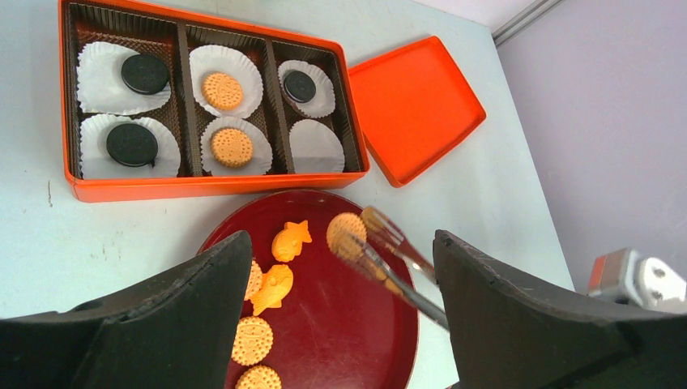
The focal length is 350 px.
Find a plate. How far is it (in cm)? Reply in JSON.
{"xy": [344, 326], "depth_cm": 43.6}
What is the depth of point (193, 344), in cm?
9.1
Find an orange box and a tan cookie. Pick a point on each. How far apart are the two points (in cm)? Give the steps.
Orange box: pixel (153, 28), depth ≈ 39.1 cm
Tan cookie: pixel (223, 92), depth ≈ 42.4 cm
Offset in the image plane ≈ 9.3 cm
Depth offset = 42.4 - 39.1 = 3.3 cm
Distance = √(offset in the image plane² + depth offset²) = √(9.3² + 3.3²) = 9.9 cm
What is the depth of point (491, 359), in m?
0.090
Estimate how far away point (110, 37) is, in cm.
38.3
